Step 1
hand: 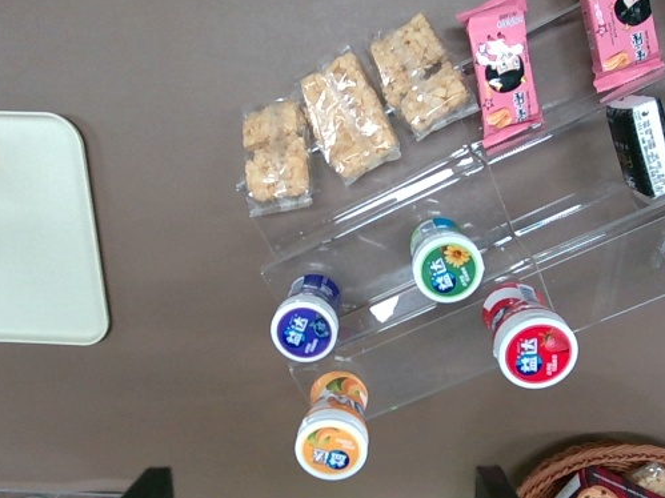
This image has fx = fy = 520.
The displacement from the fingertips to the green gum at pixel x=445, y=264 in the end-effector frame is 7 centimeters to the right, 5 centimeters up and 26 centimeters forward.
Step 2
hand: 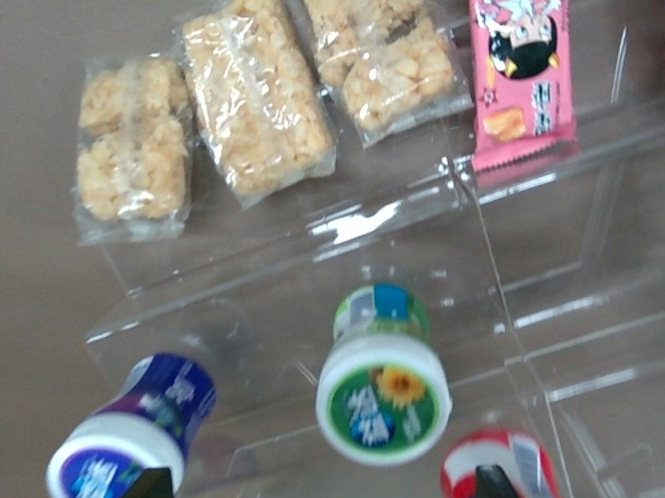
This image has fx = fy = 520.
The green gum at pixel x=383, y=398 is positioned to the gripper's right.
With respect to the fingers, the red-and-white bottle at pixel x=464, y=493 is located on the right.
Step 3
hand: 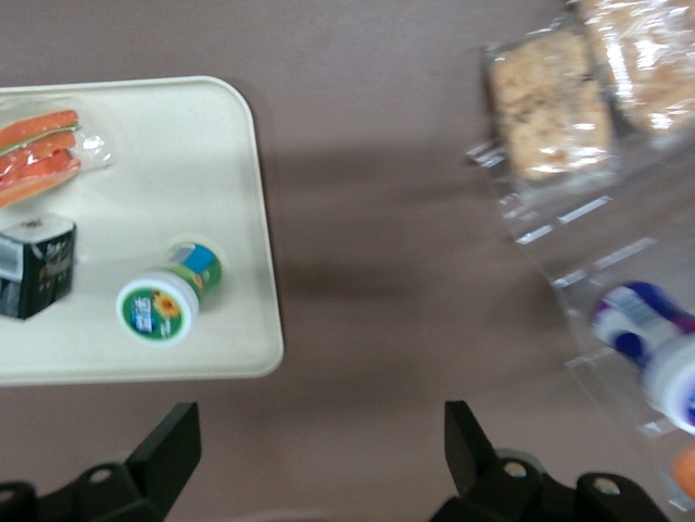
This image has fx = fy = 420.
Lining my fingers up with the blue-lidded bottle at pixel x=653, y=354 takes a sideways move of 17 centimeters to the right.
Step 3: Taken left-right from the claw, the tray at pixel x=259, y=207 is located 7 centimeters to the left.
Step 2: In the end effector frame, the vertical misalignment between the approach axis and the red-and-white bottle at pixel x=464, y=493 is 4 centimeters down.
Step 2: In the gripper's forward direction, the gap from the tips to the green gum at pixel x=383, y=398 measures 5 centimeters.
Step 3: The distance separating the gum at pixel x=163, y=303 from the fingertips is 19 centimeters.
